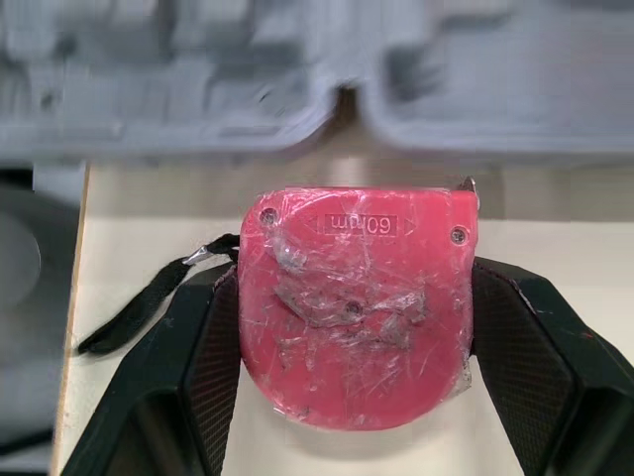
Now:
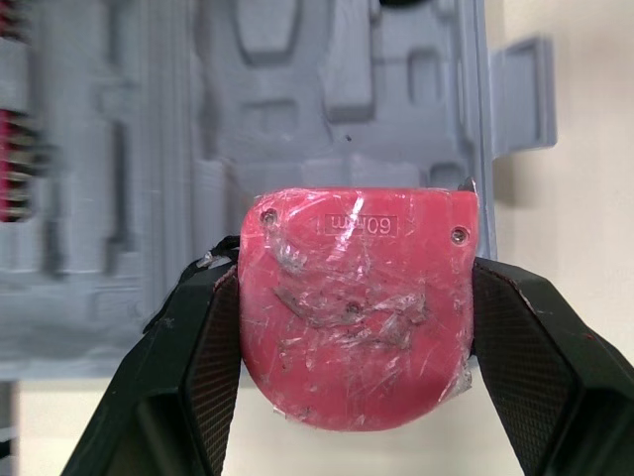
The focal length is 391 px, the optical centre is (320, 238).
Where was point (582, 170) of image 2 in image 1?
out of view
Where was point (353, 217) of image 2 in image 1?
moved
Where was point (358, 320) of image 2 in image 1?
moved
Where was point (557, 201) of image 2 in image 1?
out of view
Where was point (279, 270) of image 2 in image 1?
moved
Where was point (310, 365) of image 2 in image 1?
moved
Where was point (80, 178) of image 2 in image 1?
out of view
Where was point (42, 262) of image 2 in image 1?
[152, 18]
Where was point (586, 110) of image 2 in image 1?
out of view
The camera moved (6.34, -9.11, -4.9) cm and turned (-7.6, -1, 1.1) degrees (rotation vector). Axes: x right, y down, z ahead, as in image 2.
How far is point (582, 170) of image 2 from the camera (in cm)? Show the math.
Match in image 1: out of view, so can't triangulate
Depth ≈ 16.4 cm
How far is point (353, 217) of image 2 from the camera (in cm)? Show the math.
Match in image 1: it moved, so can't triangulate
Depth ≈ 9.0 cm
